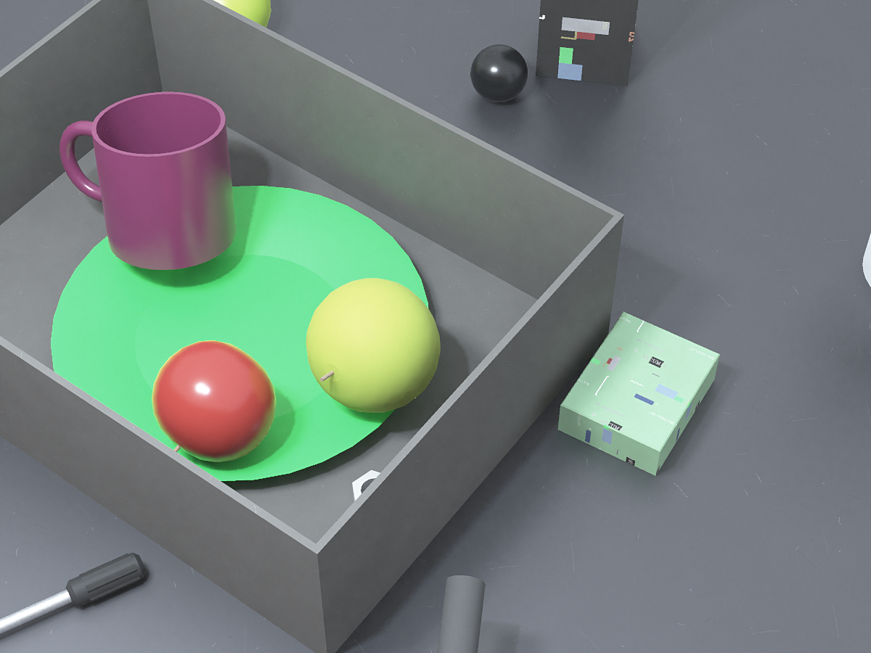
Question: Depth estimate for the box seen at (x=638, y=392), please.
Answer: Approx. 42.3 in

Question: Report the depth value at the screwdriver seen at (x=83, y=589).
Answer: Approx. 39.4 in

Question: At what distance from the camera does point (x=447, y=345) appear?
Answer: Approx. 44.5 in

Question: Taking 30 in as the threshold, is the mug seen at (x=163, y=189) beyond it from the camera?
Answer: Yes

Question: Point (x=245, y=141) is further than point (x=152, y=469) by how much?
Answer: Approx. 11.3 in

Question: How far is the ball seen at (x=499, y=73) away from point (x=245, y=141)?
Answer: Approx. 7.6 in

